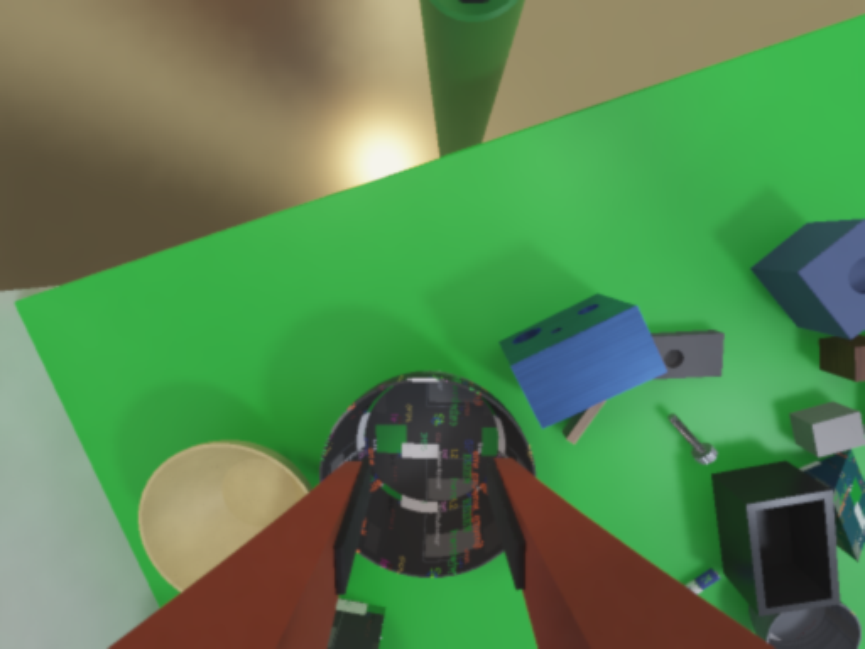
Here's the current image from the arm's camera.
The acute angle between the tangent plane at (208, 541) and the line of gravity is 42°.
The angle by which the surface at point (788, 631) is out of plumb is 89°.
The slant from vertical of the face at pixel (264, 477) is 90°.
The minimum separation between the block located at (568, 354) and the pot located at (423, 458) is 1.3cm.
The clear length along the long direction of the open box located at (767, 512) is 9.4cm.
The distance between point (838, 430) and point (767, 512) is 9.7cm.
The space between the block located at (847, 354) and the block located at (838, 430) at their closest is 3.1cm.
